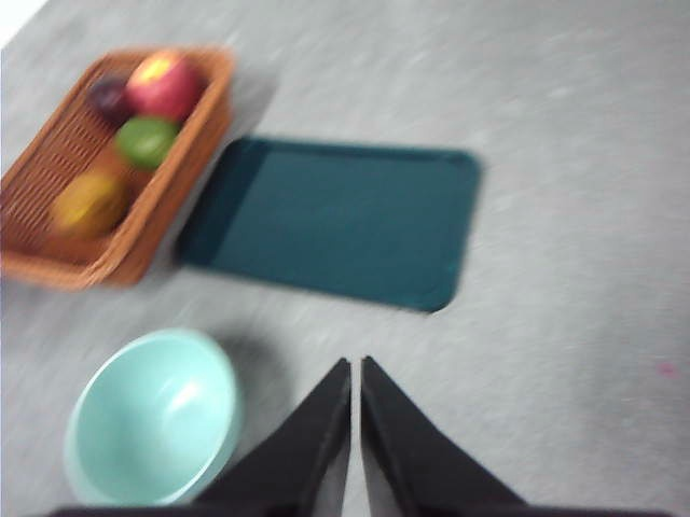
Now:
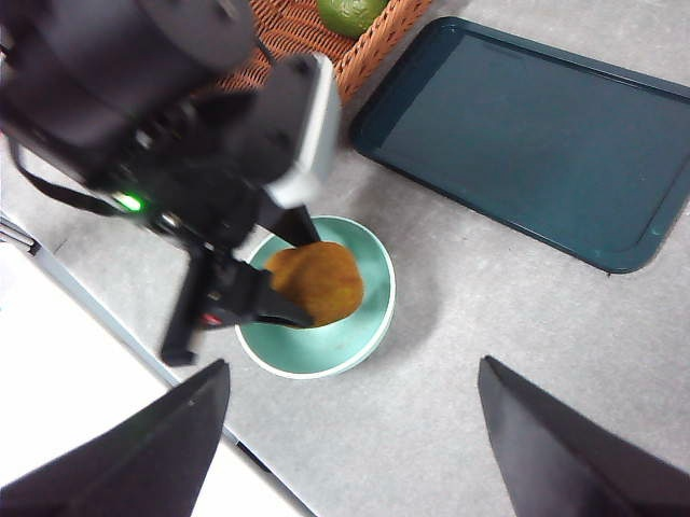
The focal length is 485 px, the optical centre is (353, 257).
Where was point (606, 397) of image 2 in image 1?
[454, 427]
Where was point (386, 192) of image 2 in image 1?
[224, 295]
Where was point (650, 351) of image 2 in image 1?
[478, 371]
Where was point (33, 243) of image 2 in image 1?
out of view
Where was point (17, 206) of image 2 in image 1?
out of view
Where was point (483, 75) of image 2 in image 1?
[287, 175]
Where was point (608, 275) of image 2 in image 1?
[428, 314]
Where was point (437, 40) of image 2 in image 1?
[242, 155]
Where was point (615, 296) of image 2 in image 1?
[438, 332]
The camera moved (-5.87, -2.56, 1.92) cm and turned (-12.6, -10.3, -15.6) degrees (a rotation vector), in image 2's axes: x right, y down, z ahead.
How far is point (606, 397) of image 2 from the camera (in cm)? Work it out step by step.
In image 1: (454, 427)
Lens distortion: small
With the camera's turn undone = (454, 427) rotated by (12.6, 10.3, 15.6) degrees = (504, 352)
Parallax in x = 504 - 606 = -102 px
Pixels from centre = 504 - 353 = 151 px
Depth = (focal length · move right - pixels from centre · move ahead) / parallax = (485 · (-5.87) - 151 · 1.92) / (-102) = (-2846.95 - 289.92) / (-102) = -3136.87 / (-102) = 30.8 cm
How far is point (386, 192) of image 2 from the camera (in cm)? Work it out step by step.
In image 1: (224, 295)
Lens distortion: small
With the camera's turn undone = (224, 295) rotated by (12.6, 10.3, 15.6) degrees = (321, 165)
Parallax in x = 321 - 386 = -65 px
Pixels from centre = 321 - 353 = -32 px
Depth = (focal length · move right - pixels from centre · move ahead) / parallax = (485 · (-5.87) - (-32) · 1.92) / (-65) = (-2846.95 - (-61.44)) / (-65) = -2785.51 / (-65) = 42.9 cm
